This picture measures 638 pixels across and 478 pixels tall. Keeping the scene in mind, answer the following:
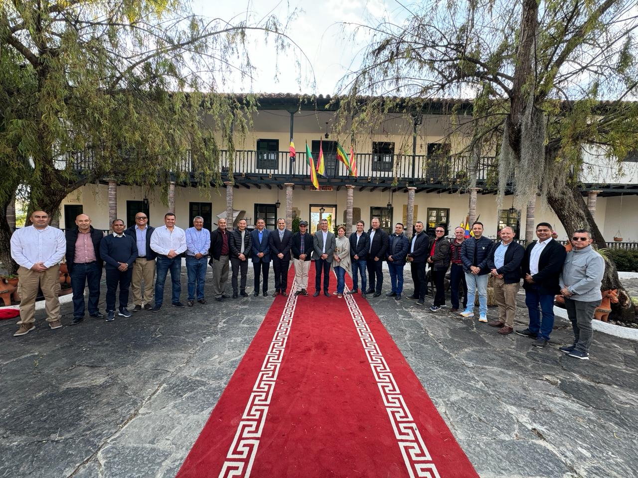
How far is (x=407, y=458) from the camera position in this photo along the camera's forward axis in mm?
1982

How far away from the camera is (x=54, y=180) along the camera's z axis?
189 inches

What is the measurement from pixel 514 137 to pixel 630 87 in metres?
1.31

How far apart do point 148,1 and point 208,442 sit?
17.9 ft

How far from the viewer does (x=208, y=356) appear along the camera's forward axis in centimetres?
344

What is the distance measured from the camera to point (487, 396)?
2.73 metres

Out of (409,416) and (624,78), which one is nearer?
(409,416)

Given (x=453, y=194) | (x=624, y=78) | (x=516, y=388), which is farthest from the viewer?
(x=453, y=194)

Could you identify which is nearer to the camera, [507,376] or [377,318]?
[507,376]

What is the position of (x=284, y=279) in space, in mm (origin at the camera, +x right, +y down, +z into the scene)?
(-759, 890, 6328)

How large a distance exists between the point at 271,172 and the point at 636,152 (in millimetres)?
11727

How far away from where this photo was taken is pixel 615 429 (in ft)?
7.68

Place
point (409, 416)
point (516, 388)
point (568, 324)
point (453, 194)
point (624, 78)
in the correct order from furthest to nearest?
point (453, 194)
point (568, 324)
point (624, 78)
point (516, 388)
point (409, 416)

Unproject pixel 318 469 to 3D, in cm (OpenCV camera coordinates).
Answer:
(0, 150, 188)

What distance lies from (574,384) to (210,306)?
531 cm

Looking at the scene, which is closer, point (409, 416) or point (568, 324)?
point (409, 416)

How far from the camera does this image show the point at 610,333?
14.8 ft

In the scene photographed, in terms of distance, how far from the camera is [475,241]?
16.1 feet

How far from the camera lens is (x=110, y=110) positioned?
3938 millimetres

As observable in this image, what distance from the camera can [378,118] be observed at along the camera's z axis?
508 cm

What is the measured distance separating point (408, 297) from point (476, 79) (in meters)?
4.26

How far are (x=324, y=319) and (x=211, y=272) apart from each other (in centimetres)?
548

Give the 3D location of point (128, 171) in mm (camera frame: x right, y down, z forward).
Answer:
(-3423, -1216, 5199)
